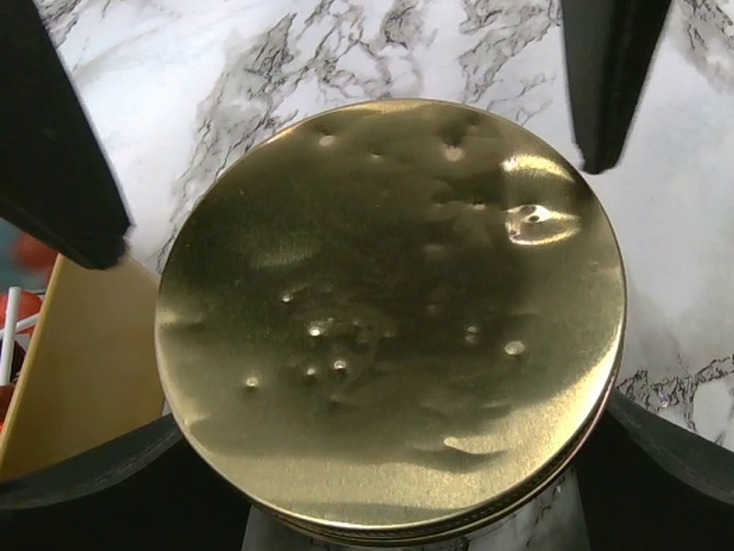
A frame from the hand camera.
**Before I do anything, I need to know how wide the gold lid is.**
About 79 millimetres.

**Looking at this photo, what's the depth of the gold lid?**
91 millimetres, roughly.

